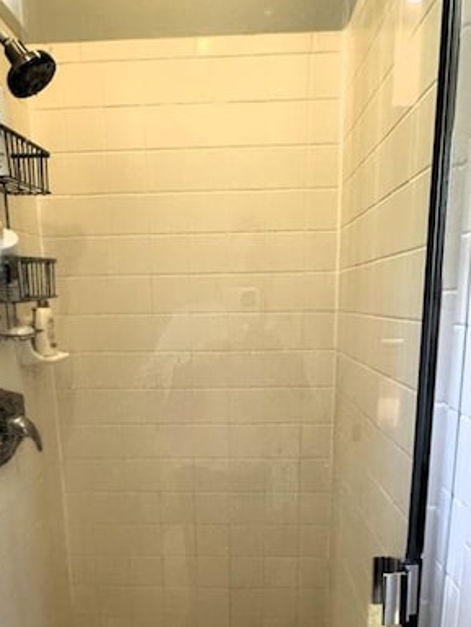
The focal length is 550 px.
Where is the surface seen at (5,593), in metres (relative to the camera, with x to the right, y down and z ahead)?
(-0.58, 0.71, 1.25)

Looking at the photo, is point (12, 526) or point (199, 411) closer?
point (12, 526)

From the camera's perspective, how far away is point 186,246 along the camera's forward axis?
1681mm

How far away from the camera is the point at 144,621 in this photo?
65.7 inches

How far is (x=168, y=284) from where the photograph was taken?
66.1 inches

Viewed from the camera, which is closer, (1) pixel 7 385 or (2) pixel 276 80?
(1) pixel 7 385

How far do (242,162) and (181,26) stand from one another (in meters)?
0.37

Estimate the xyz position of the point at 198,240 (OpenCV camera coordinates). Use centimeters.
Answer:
(-11, -19, 168)

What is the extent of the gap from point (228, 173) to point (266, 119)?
171 mm

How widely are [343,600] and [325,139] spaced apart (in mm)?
1289

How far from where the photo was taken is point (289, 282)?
5.49 ft

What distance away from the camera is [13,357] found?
1.42 m

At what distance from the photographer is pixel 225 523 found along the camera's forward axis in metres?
1.69

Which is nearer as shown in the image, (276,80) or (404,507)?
(404,507)

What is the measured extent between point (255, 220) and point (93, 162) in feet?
1.59

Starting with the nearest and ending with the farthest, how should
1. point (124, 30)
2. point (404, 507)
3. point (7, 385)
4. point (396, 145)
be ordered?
point (404, 507)
point (396, 145)
point (7, 385)
point (124, 30)

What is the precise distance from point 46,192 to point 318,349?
0.87 metres

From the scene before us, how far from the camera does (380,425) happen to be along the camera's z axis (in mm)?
1127

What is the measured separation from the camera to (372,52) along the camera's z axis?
1.37m

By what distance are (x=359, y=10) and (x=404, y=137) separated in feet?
1.95

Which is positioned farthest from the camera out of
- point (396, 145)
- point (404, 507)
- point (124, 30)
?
point (124, 30)

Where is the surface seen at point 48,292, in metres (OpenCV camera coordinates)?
(-0.53, -0.04, 1.57)

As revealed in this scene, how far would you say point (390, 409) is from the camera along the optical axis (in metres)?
1.06
